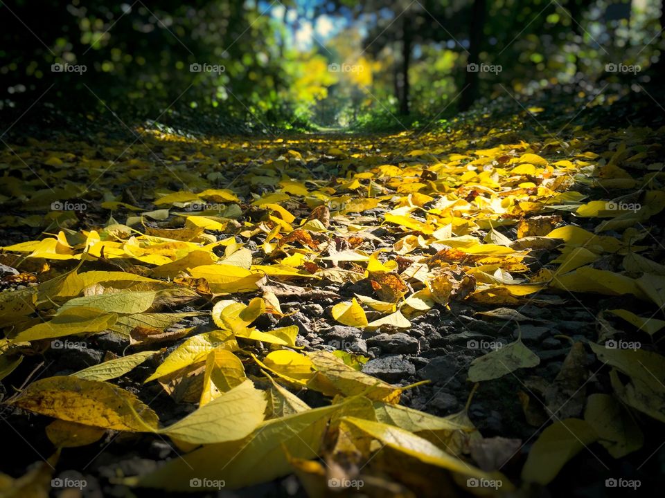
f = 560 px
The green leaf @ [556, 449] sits 22.9 cm from the camera.
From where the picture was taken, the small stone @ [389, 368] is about 29.8 cm away.
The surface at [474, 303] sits 36.9 cm from the camera.
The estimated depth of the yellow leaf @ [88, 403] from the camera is 24.6 cm.
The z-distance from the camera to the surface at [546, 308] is 34.7 cm.
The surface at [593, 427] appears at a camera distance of 24.0 cm.
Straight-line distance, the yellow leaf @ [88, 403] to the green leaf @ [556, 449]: 20.1 cm.
